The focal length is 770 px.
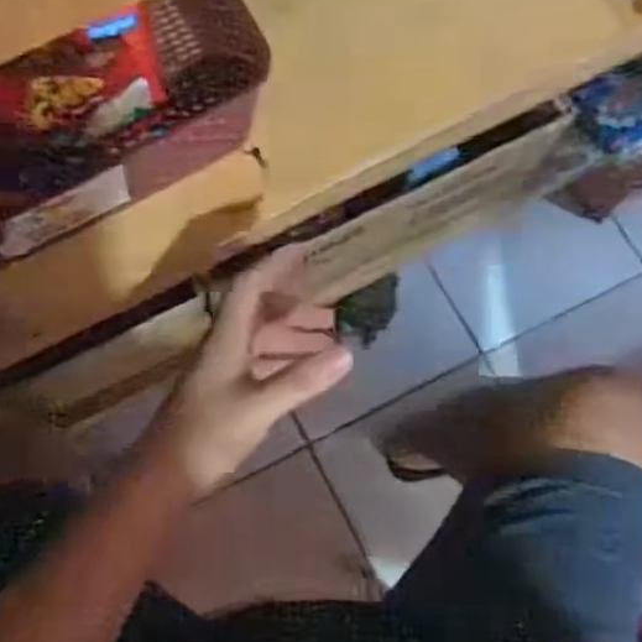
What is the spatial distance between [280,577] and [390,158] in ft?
2.18

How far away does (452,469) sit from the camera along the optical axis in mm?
1150

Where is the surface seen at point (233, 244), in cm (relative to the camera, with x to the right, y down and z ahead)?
(-7.0, -5.8, 59.6)

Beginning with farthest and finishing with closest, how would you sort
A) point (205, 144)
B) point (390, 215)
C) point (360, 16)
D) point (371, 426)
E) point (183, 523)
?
1. point (371, 426)
2. point (183, 523)
3. point (390, 215)
4. point (360, 16)
5. point (205, 144)

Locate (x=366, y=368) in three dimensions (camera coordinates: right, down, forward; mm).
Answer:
(64, 73, 1167)

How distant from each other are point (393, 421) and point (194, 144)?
0.67 metres

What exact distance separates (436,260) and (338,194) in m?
0.56

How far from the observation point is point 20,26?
29.6cm

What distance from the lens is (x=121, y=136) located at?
0.56 m

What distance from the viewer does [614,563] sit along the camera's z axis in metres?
0.61

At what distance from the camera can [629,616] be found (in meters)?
0.60

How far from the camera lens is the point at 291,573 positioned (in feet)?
3.52

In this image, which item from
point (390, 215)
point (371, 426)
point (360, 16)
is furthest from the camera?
point (371, 426)

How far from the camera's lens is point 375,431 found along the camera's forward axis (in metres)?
1.16

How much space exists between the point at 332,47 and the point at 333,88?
1.38 inches

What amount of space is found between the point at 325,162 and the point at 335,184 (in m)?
0.02

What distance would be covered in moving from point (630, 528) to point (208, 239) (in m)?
0.40

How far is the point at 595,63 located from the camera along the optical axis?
650mm

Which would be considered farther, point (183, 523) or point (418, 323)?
point (418, 323)

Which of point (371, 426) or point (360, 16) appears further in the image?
point (371, 426)

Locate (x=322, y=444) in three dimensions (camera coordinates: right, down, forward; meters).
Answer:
(-0.002, 0.185, 1.137)

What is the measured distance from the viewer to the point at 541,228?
1.23m
